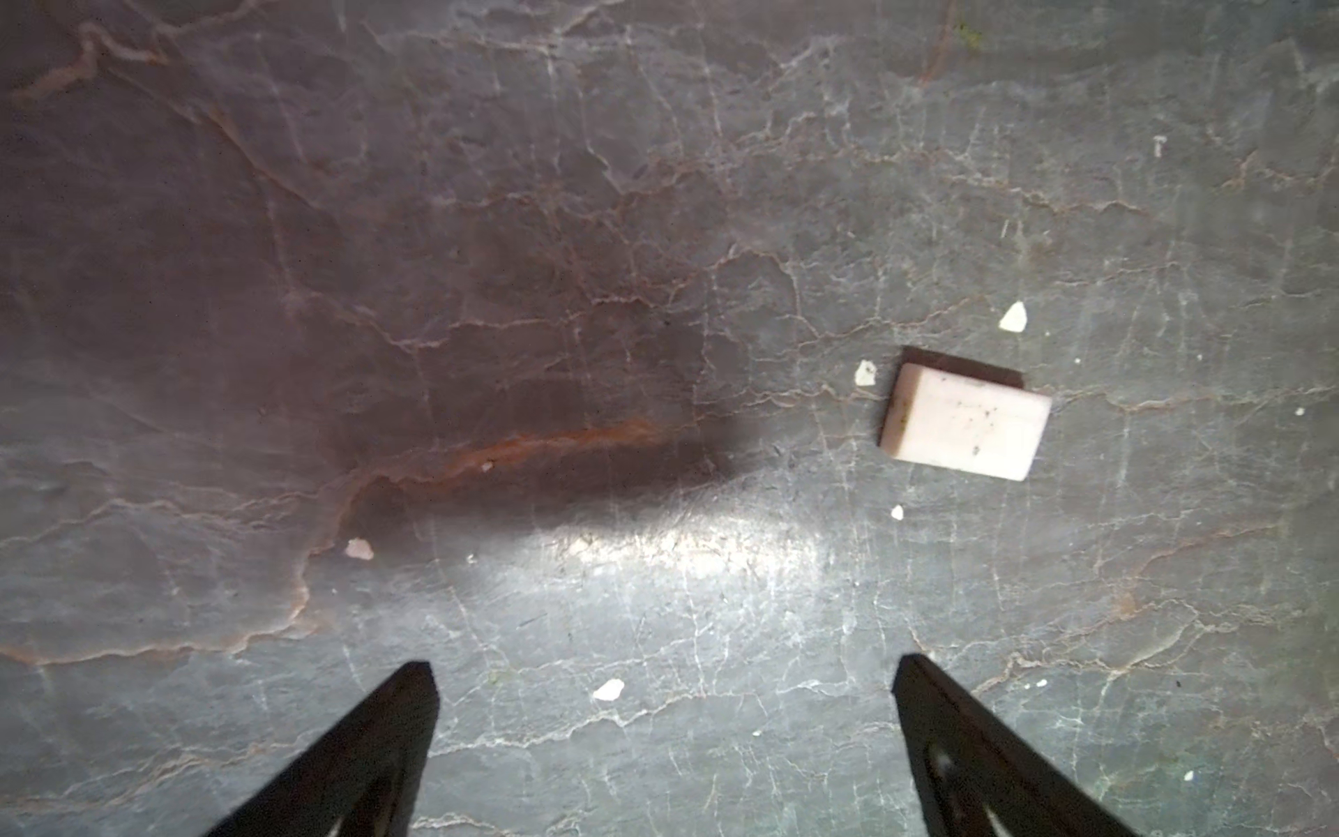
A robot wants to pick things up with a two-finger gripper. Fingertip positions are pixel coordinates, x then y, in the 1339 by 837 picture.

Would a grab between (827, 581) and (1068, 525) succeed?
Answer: No

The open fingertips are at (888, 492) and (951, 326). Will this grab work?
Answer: Yes

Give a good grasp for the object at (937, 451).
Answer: [[930, 499], [983, 337]]

